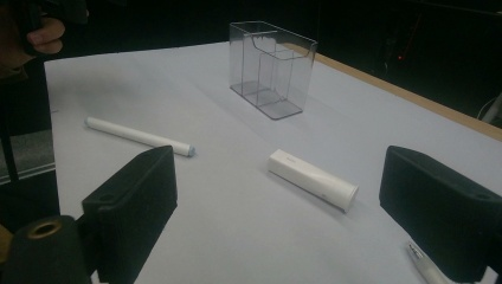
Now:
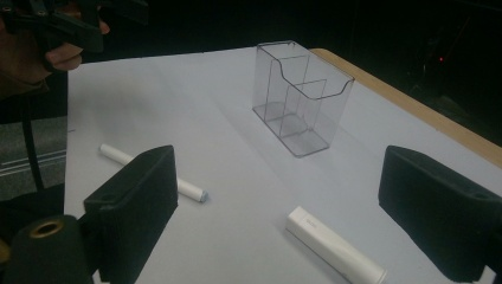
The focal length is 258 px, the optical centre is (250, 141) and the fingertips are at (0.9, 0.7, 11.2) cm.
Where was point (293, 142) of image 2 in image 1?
[269, 109]
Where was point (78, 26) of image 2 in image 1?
out of view
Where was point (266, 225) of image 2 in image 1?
[251, 170]
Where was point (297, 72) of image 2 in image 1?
[268, 44]
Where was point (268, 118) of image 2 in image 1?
[245, 93]
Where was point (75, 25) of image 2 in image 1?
out of view
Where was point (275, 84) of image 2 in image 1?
[248, 58]
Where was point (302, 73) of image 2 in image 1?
[272, 45]
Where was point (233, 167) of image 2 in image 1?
[216, 130]
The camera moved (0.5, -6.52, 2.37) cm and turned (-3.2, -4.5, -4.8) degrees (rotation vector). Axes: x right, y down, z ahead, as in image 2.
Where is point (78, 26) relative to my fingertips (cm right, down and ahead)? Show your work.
Match in image 1: out of view, so can't triangulate
Estimated depth ≈ 23.0 cm
Right of the camera ≈ -15.5 cm
Down from the camera ≈ -10.4 cm
From the fingertips = (right, down, depth) - fingertips = (-15.5, -10.4, 23.0) - (0.9, 0.7, 11.2) = (-16.4, -11.1, 11.8) cm
Between the fingers? no
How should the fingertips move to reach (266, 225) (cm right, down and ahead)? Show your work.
Match in image 1: (251, 170)
Lens distortion: small
Without the rotation = (251, 170) rotated by (3.2, 4.5, 4.8) degrees = (269, 156)
Disparity in y = 156 - 225 = -69 px
Pixels from centre = 156 - 141 = 15 px
Depth = (focal length · move down - pixels from centre · move ahead) / disparity = (258 · (-6.52) - 15 · 2.37) / (-69) = (-1682.16 - 35.55) / (-69) = -1717.71 / (-69) = 24.9 cm
Right of the camera = (x - centre x) · depth / focal length = (266 - 250) · 24.9 / 258 = 1.5 cm
Down from the camera = (y - centre y) · depth / focal length = (225 - 141) · 24.9 / 258 = 8.1 cm
From the fingertips = (right, down, depth) - fingertips = (1.5, 8.1, 24.9) - (0.9, 0.7, 11.2) = (0.6, 7.4, 13.7) cm
Between the fingers? no
